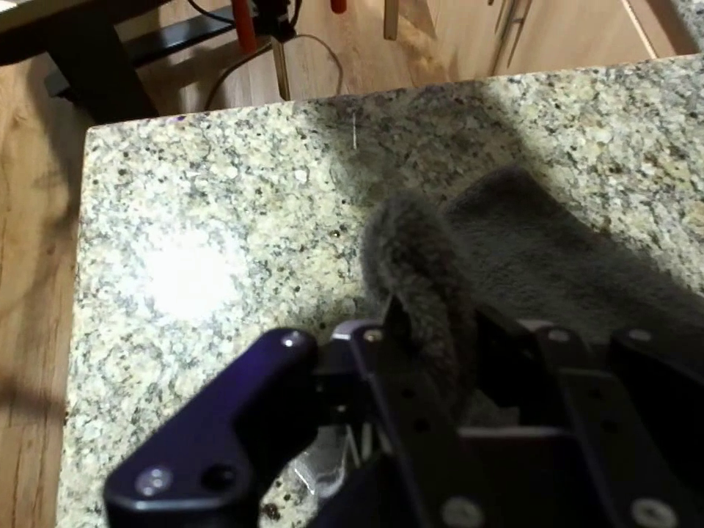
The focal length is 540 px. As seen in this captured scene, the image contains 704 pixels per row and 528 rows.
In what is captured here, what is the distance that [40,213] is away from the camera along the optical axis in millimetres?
1383

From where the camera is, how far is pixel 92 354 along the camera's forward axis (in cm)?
36.4

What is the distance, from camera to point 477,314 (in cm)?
15.0

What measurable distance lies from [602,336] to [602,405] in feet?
0.95

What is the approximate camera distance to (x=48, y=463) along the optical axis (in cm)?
114.1

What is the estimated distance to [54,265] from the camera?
1.32 metres

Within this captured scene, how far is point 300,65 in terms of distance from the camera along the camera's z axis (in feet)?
5.10

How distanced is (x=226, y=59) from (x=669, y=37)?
1.28 meters

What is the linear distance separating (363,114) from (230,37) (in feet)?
4.35

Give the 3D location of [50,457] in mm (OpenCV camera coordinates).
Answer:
(-653, 420, 1145)

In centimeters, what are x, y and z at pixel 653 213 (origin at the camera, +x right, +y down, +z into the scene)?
(22.6, -3.8, 41.3)

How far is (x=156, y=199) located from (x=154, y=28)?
141.3 centimetres

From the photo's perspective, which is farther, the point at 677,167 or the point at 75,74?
the point at 75,74

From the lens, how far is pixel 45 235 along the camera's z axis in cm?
135.5

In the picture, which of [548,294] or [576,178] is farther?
[576,178]

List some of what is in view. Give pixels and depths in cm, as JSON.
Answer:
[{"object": "grey towel", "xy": [549, 249], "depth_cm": 39.1}]

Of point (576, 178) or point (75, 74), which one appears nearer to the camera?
point (576, 178)

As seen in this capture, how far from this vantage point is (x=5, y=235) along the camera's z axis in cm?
135.8
